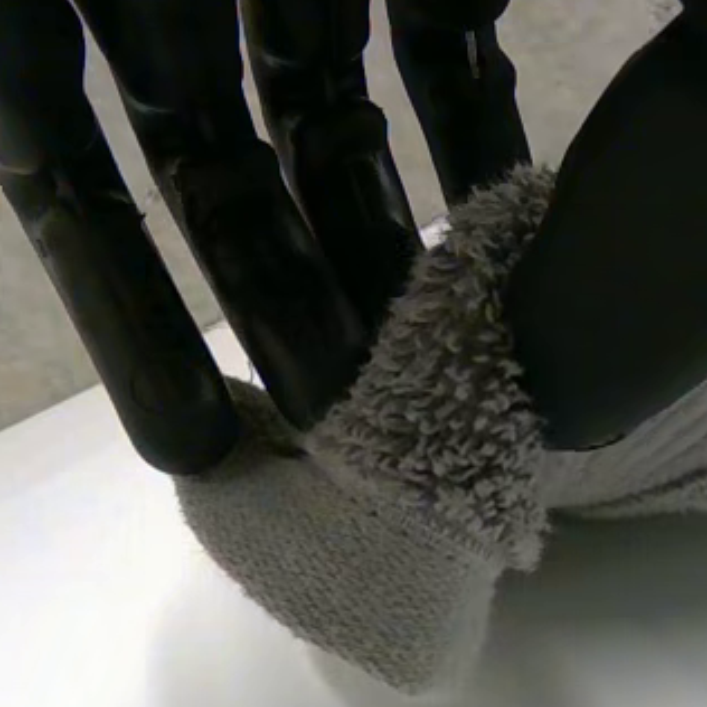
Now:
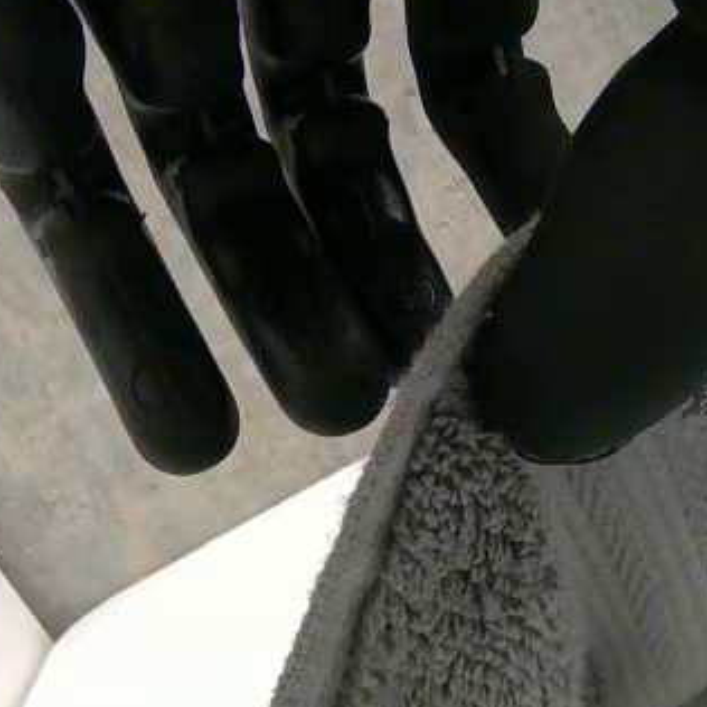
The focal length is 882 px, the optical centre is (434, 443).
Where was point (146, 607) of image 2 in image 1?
out of view
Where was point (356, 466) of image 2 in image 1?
[88, 393]
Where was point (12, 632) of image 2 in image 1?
out of view
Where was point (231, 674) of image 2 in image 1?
out of view
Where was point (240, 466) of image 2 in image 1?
out of view
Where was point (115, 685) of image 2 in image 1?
out of view
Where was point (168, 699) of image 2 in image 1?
out of view
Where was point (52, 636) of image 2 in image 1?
out of view
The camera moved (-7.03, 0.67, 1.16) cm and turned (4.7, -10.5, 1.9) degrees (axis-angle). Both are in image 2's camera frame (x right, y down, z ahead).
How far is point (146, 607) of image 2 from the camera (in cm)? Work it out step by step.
In image 1: out of view, so can't triangulate
Depth ≈ 57.5 cm
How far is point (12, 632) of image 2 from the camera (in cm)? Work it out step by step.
In image 1: out of view, so can't triangulate
Depth ≈ 56.7 cm
